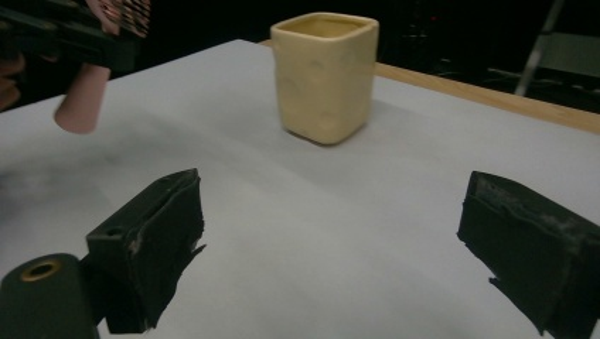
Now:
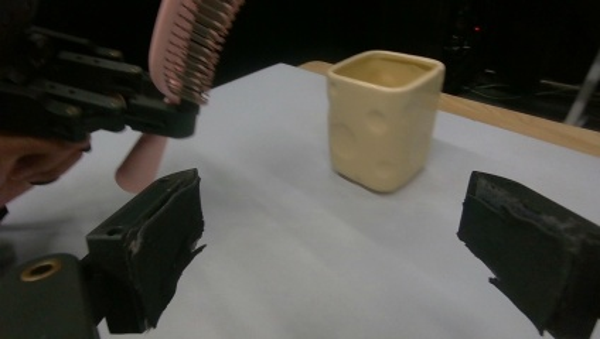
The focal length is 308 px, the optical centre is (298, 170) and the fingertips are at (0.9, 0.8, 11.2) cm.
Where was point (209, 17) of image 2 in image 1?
out of view
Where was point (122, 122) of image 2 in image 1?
[56, 45]
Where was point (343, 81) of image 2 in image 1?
[285, 34]
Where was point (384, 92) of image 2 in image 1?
[320, 41]
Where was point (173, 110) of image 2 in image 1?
[111, 39]
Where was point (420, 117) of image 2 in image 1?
[358, 70]
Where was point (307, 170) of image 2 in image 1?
[258, 128]
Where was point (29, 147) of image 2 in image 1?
out of view
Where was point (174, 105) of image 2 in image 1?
[113, 35]
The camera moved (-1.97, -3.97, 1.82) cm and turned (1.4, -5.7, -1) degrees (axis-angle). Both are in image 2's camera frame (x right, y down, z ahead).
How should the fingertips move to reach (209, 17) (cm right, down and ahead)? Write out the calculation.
Same point in image 1: out of view, so can't triangulate
Depth by eye ≈ 16.3 cm
Right of the camera = (x − centre x) × depth ÷ focal length = (209 − 298) × 16.3 ÷ 308 = -4.7 cm
Down from the camera = (y − centre y) × depth ÷ focal length = (17 − 170) × 16.3 ÷ 308 = -8.1 cm
From the fingertips = (right, down, depth) − fingertips = (-4.7, -8.1, 16.3) − (0.9, 0.8, 11.2) = (-5.6, -8.9, 5.1) cm
Between the fingers? no
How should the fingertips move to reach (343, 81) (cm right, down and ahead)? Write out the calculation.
Same point in image 1: (285, 34)
Lens distortion: small
Without the rotation = (285, 34) rotated by (-1.4, 5.7, 1) degrees = (318, 43)
Disparity in y = 43 − 81 = -38 px
Pixels from centre = 43 − 170 = -127 px
Depth = (focal length × move down − pixels from centre × move ahead) ÷ disparity = (308 × (-3.97) − (-127) × 1.82) ÷ (-38) = (-1222.76 − (-231.14)) ÷ (-38) = -991.62 ÷ (-38) = 26.1 cm
Right of the camera = (x − centre x) × depth ÷ focal length = (343 − 298) × 26.1 ÷ 308 = 3.8 cm
Down from the camera = (y − centre y) × depth ÷ focal length = (81 − 170) × 26.1 ÷ 308 = -7.5 cm
From the fingertips = (right, down, depth) − fingertips = (3.8, -7.5, 26.1) − (0.9, 0.8, 11.2) = (2.9, -8.3, 14.9) cm
Between the fingers? no
